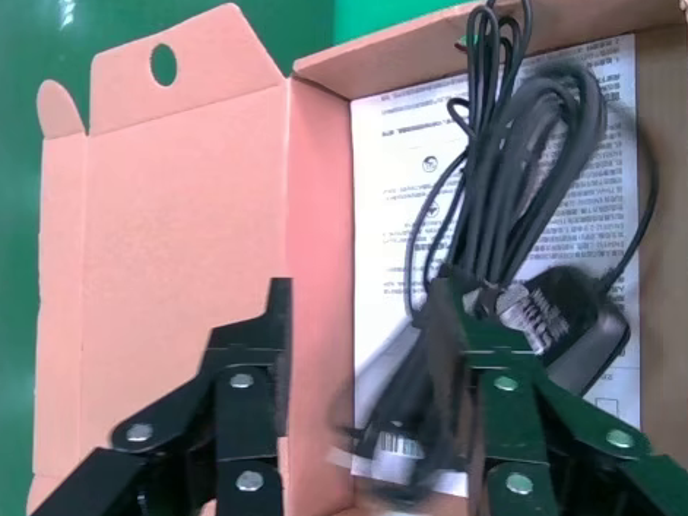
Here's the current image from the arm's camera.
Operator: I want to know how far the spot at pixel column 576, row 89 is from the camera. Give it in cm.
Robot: 24.8 cm
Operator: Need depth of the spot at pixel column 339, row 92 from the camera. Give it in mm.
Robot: 322 mm
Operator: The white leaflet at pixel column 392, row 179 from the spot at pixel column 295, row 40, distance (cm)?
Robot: 10.3 cm
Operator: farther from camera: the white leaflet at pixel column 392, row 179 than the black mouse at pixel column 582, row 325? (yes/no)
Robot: Yes
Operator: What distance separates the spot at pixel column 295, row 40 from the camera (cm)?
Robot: 35.5 cm
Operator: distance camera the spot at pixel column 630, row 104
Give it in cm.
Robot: 25.3 cm
